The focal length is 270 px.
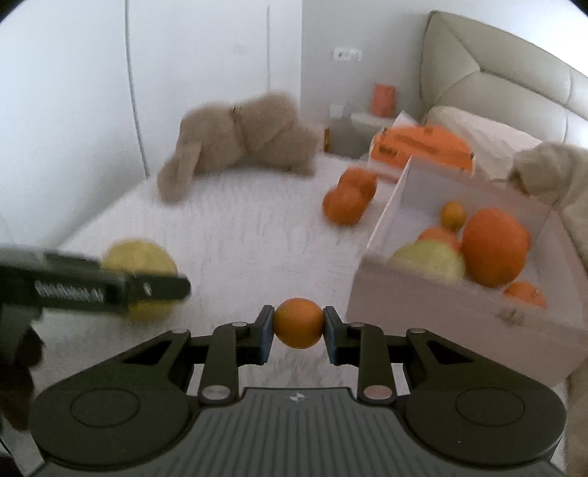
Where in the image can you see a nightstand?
(353, 132)

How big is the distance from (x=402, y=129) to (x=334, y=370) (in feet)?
1.12

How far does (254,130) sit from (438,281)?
0.30 m

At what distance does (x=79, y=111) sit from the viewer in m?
0.39

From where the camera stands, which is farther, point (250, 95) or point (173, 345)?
point (250, 95)

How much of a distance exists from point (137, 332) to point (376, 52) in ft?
5.57

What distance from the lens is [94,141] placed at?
0.45 meters

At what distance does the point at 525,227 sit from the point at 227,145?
401 millimetres

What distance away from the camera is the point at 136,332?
0.18 m

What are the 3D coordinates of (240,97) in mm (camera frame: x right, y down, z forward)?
(-221, -608, 969)

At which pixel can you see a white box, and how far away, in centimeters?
[459,316], 14.0 centimeters

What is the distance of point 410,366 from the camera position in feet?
0.25

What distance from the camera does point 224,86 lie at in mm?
843

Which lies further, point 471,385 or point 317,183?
point 317,183

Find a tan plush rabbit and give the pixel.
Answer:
(243, 139)

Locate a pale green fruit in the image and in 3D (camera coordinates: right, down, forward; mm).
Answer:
(430,262), at (88, 10, 164)

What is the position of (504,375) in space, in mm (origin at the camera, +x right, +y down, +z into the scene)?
(56, 34, 51)

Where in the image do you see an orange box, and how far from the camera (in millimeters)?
[419,147], 334 millimeters

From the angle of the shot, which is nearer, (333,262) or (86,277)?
(86,277)

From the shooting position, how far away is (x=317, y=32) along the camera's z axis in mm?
1268

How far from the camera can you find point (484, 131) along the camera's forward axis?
27.11 inches

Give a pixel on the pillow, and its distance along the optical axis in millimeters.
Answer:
(481, 132), 672 millimeters

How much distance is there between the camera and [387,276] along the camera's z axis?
0.15 metres
